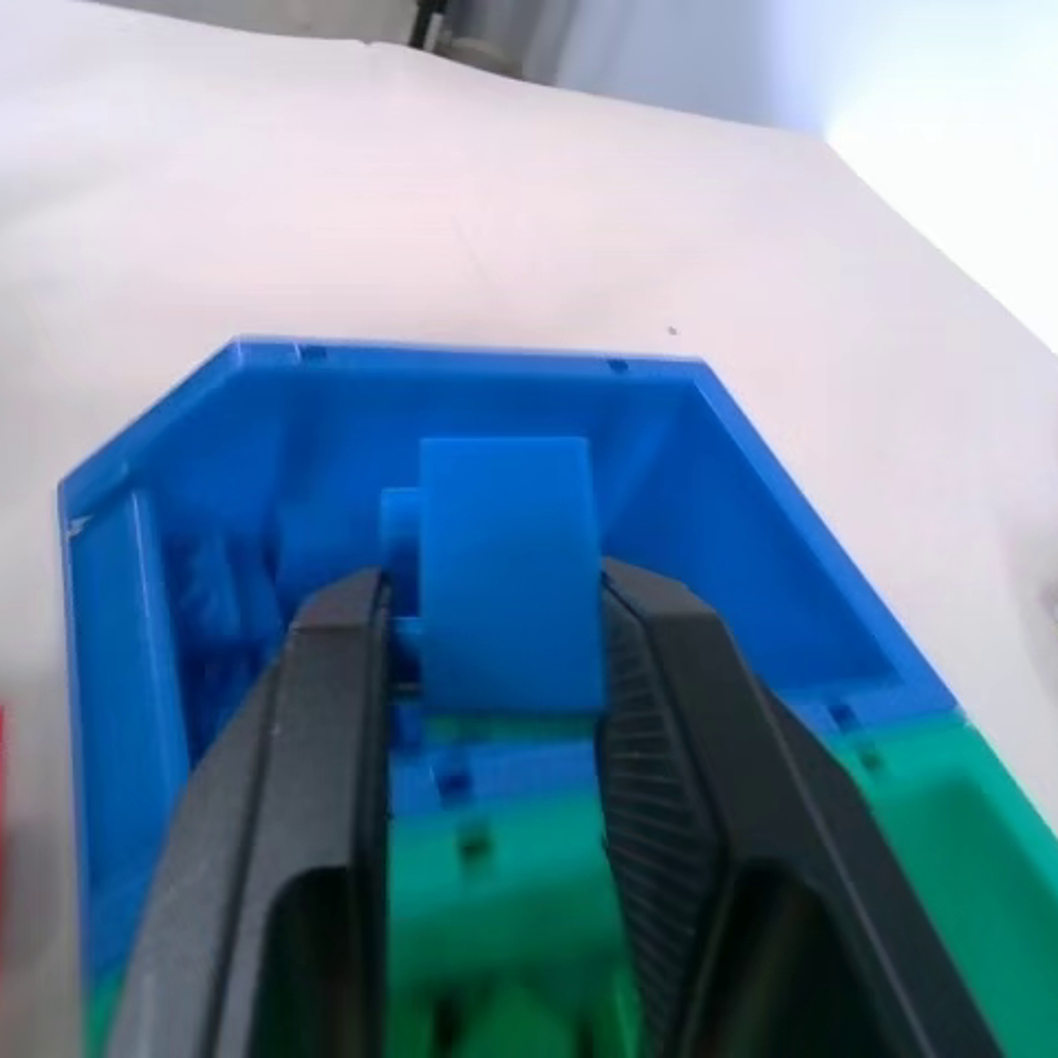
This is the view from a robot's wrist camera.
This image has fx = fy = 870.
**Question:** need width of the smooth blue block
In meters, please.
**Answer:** 0.018 meters.

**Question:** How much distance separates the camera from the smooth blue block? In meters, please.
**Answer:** 0.088 meters.

